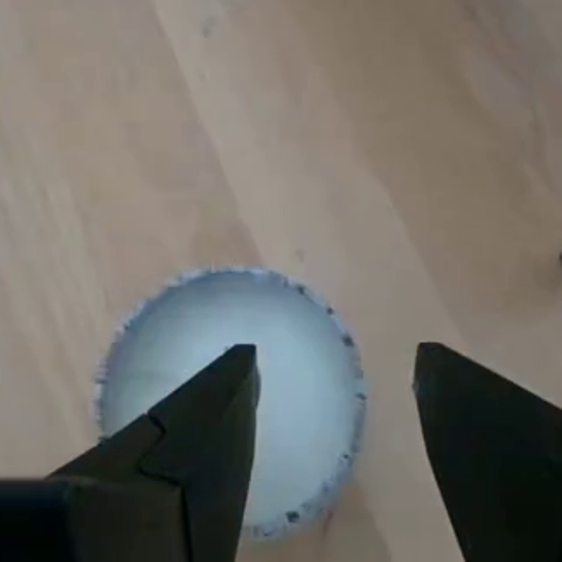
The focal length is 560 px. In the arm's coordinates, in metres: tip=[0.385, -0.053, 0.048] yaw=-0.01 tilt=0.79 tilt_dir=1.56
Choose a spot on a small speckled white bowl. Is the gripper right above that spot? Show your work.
Small speckled white bowl: at (303, 391)
Going straight down, the gripper lands at: (326, 386)
Gap right in the picture ≈ -0.005 m
Gap up in the picture ≈ -0.001 m
Picture right, in the arm's axes = (cos(yaw), sin(yaw)) = (cos(-0.01), sin(-0.01)) = (1.000, -0.010)
Picture up, in the arm's axes = (-sin(yaw), cos(yaw)) = (0.010, 1.000)
Move = gap right × picture right + gap up × picture up = -0.005 × (1.000, -0.010) + (-0.001) × (0.010, 1.000) = (-0.005, -0.001) m
Goal = tip + move = (0.385, -0.053) + (-0.005, -0.001) = (0.380, -0.054) m
Length of the move = √((-0.005)² + (-0.001)²) = 0.005 m
Lined up (within 0.02 m)? 0.005 < 0.02, so yes
